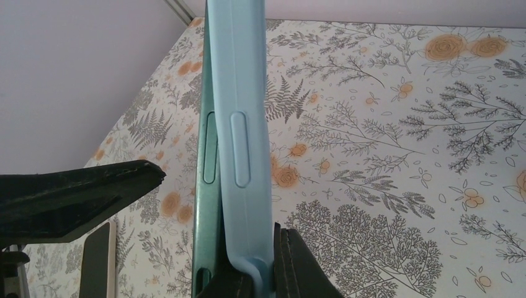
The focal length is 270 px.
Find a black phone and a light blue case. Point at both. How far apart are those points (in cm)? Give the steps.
Black phone: pixel (97, 268), depth ≈ 43.0 cm
Light blue case: pixel (236, 15), depth ≈ 6.0 cm
Difference in the image plane ≈ 34.5 cm
Depth difference = 43.0 - 6.0 = 37.0 cm
Straight-line distance = √(difference in the image plane² + depth difference²) = √(34.5² + 37.0²) = 50.6 cm
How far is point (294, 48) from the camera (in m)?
0.446
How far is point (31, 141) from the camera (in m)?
0.597
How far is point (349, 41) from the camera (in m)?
0.391
